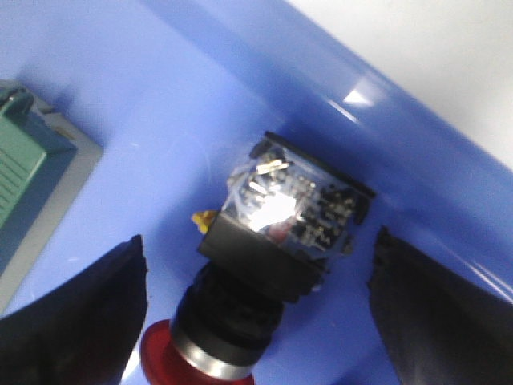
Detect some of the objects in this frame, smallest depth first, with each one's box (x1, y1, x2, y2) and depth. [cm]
green and gray box: [0, 81, 101, 311], 12.1 cm
blue plastic bin: [0, 0, 513, 385], 14.0 cm

